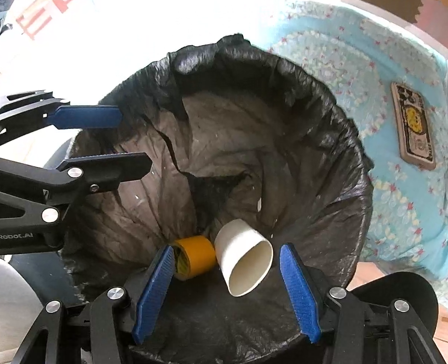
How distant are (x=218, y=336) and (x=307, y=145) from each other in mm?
152

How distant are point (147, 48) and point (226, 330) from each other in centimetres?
54.2

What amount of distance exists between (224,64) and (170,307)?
0.21 meters

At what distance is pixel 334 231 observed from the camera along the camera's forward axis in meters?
0.12

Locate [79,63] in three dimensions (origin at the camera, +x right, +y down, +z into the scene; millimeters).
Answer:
(-419, -347, 492)

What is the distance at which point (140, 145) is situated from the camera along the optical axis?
0.21 metres

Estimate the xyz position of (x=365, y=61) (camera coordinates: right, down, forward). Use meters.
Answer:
(0.250, -0.220, 0.309)

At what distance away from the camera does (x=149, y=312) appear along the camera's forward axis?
0.07 metres

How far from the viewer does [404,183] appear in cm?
24.4

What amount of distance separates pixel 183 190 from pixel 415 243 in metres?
0.33

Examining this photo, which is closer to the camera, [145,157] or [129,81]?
[145,157]

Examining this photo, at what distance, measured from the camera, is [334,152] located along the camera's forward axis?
0.424 ft

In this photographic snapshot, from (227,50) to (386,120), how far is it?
0.28 meters

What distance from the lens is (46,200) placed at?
0.08 metres

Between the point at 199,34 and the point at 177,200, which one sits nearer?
the point at 177,200

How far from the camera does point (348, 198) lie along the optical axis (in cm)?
11.4

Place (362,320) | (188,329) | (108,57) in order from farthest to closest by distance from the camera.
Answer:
(108,57), (188,329), (362,320)

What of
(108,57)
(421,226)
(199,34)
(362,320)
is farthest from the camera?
(108,57)

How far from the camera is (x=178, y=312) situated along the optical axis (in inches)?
6.93

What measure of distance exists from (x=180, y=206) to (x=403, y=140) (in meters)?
0.34

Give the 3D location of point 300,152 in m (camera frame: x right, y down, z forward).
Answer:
(0.061, -0.024, 0.174)

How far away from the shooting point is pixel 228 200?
0.28 metres

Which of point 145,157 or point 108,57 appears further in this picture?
point 108,57
